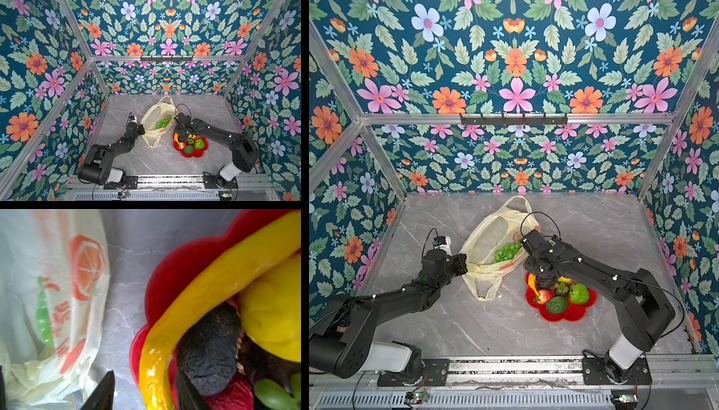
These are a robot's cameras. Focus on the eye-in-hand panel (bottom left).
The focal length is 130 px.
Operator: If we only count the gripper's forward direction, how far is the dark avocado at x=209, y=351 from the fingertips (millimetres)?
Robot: roughly 15 millimetres
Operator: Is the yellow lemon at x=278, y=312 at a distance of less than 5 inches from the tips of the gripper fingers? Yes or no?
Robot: yes
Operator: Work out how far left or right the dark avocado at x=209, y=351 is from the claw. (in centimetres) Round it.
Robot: right by 6 centimetres
